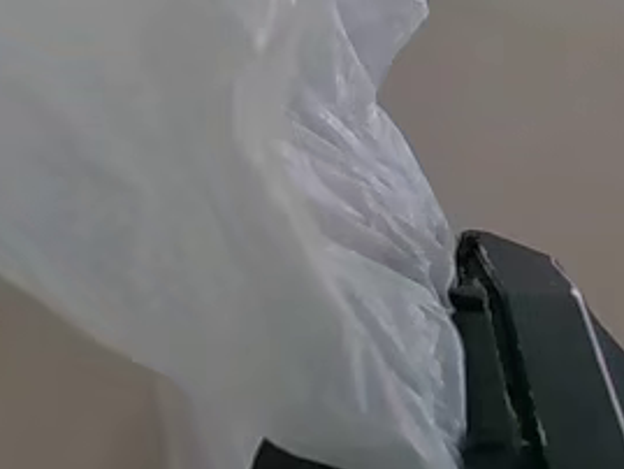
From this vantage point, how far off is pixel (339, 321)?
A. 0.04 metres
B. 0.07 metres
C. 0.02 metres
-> B
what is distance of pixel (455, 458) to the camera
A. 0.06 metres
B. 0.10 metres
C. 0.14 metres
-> A
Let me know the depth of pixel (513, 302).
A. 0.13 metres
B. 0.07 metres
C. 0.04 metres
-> B
